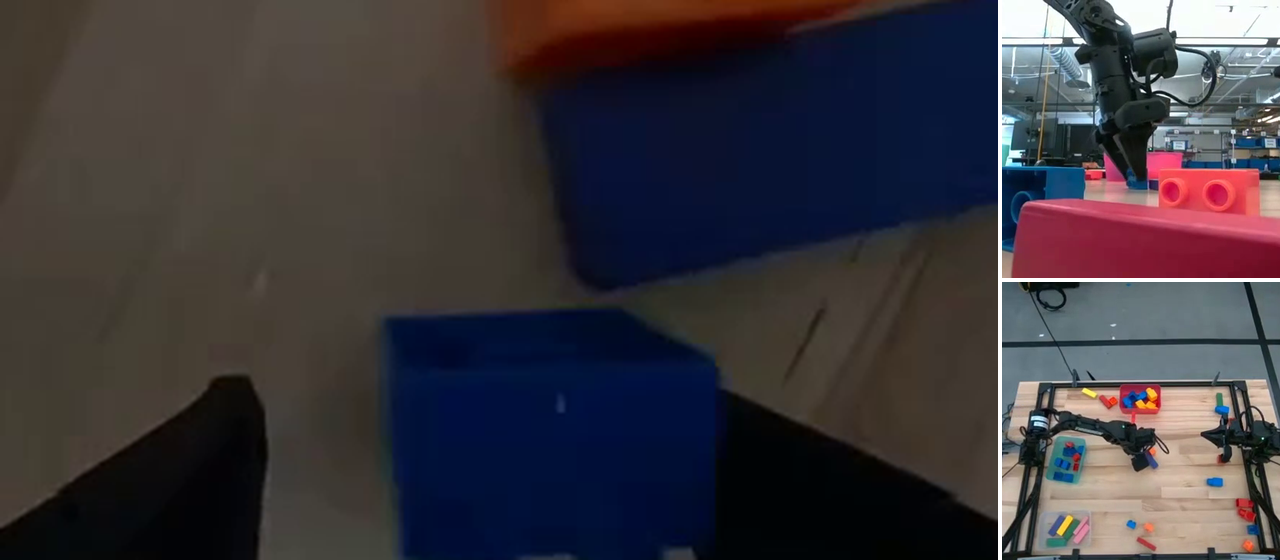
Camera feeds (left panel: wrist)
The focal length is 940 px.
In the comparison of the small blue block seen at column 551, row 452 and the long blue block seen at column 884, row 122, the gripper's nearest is the small blue block.
